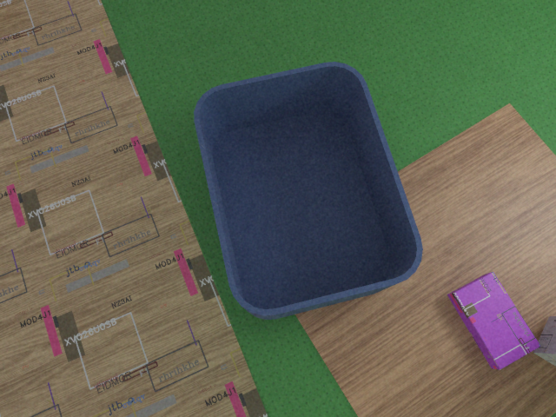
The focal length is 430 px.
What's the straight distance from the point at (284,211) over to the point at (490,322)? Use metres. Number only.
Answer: 0.288
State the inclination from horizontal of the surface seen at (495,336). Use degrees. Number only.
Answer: 0
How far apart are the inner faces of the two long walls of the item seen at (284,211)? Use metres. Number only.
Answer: 0.196
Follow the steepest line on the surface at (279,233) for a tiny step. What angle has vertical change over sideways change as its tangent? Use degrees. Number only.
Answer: 0
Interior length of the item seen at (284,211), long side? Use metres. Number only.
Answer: 0.261
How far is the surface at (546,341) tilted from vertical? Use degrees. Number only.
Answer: 0
